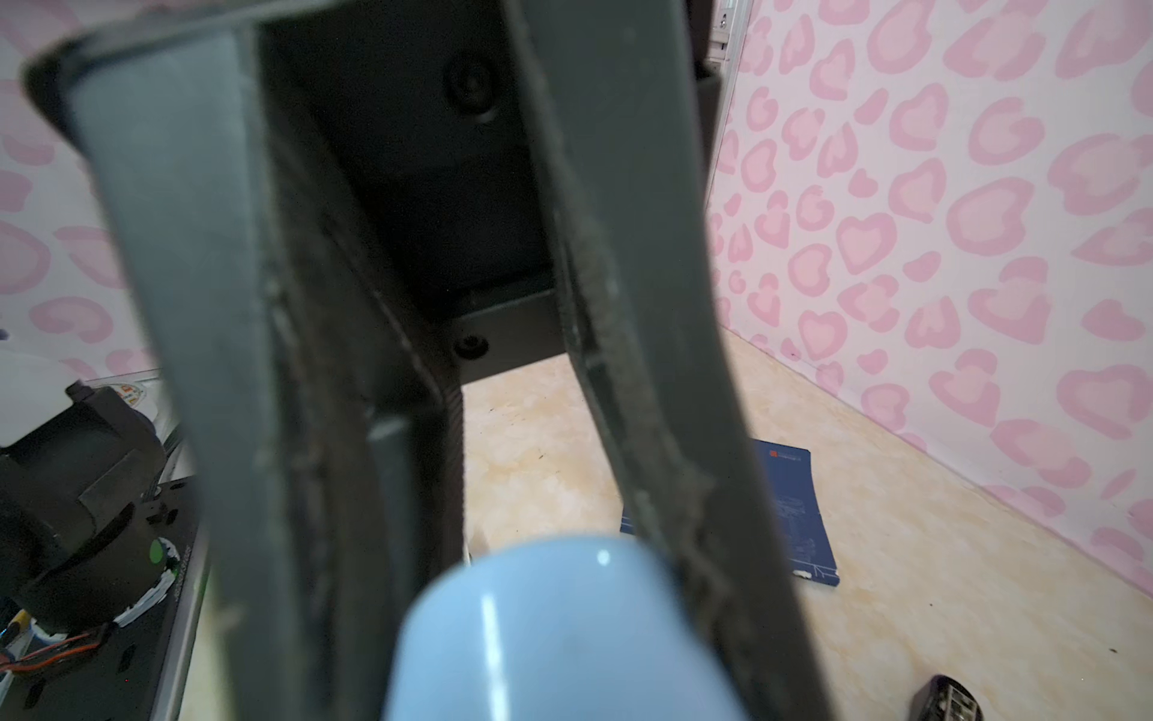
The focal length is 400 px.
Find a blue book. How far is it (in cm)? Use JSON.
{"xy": [786, 461], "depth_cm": 42.4}
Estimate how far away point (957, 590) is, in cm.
34.8
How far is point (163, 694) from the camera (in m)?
0.250
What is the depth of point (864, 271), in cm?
54.5
